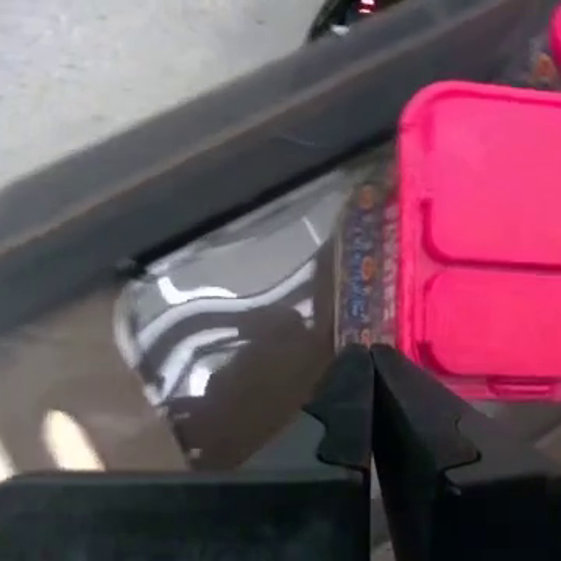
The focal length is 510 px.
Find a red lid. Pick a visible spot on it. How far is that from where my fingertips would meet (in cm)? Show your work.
Where the fingertips would meet: at (362, 373), depth ≈ 11.0 cm
Red lid: at (507, 215), depth ≈ 10.0 cm
Ahead = object depth − fingertip depth = 10.0 − 11.0 = -1.0 cm
Right of the fingertips ≈ 2.8 cm
Down from the fingertips ≈ -3.3 cm
Distance = √(ahead² + right² + down²) = √((-1.0)² + 2.8² + (-3.3)²) = 4.4 cm
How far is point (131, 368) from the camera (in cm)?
16.6
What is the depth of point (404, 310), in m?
0.097
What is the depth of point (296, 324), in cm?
17.6
